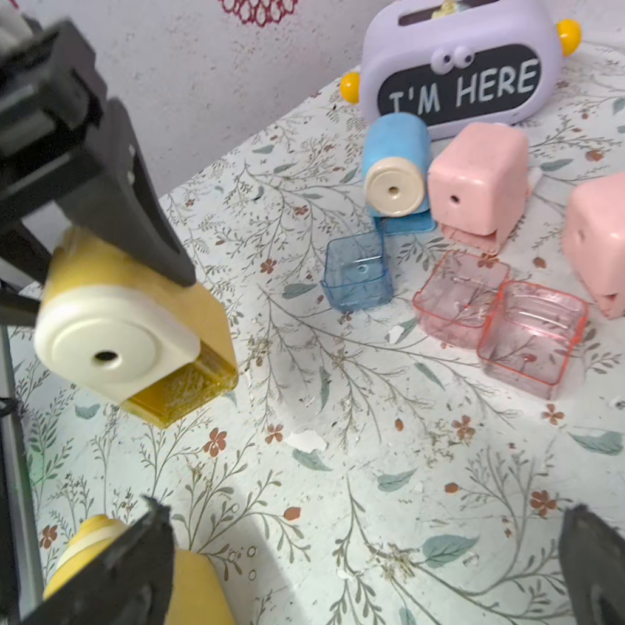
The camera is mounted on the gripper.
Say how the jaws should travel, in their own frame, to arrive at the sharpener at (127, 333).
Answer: left by 9.8 cm / up by 0.7 cm / forward by 7.7 cm
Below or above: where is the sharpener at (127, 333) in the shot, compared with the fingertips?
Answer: above
